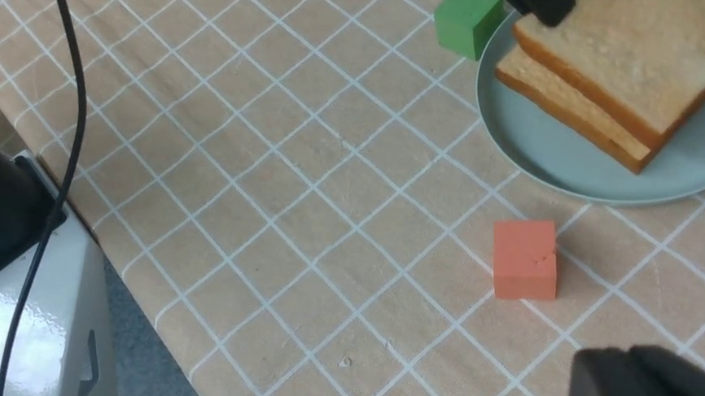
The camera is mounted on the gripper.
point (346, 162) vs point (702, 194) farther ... Point (346, 162)
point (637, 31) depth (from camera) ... 46.6 centimetres
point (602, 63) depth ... 46.5 centimetres
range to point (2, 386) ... 47.5 centimetres
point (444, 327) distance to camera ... 45.0 centimetres
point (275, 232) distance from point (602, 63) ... 23.7 centimetres
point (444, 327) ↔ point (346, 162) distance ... 14.3 centimetres
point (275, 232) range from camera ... 51.1 centimetres
